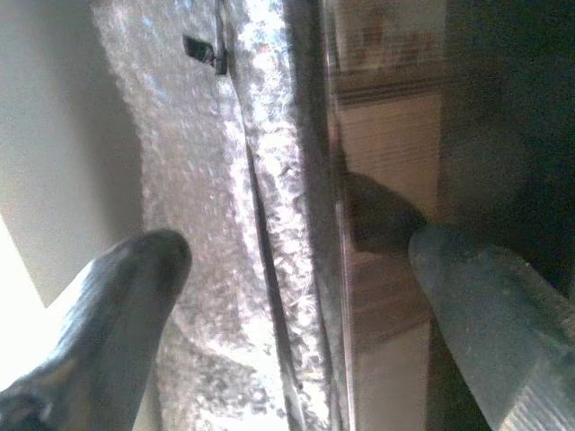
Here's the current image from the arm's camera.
Please tell me the depth of the surface at (531, 269) as seen from the camera.
6.9 cm.
From the camera, how far is the glossy dark panel at (394, 180)?
9.8 cm.
depth of the surface at (509, 268)
7.0 cm.
From the camera, how far is the surface at (99, 303)?
6.2 cm.
